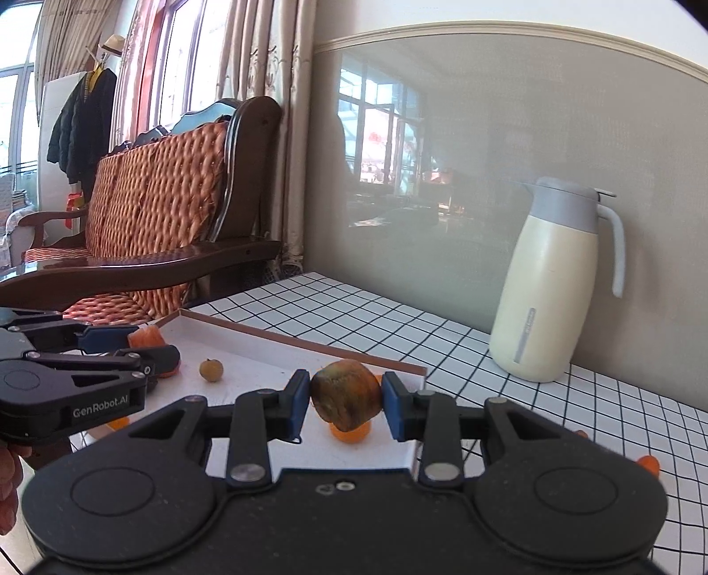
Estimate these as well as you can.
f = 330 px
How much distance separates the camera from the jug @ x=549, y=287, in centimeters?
Approximately 36.3 cm
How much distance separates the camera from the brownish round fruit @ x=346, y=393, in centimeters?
Approximately 12.6 cm
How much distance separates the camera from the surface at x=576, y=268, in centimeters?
Approximately 34.4 cm
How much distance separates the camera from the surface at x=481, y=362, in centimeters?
Approximately 45.3 cm
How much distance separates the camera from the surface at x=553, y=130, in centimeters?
Approximately 40.9 cm
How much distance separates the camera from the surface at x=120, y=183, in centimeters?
Approximately 112.2 cm
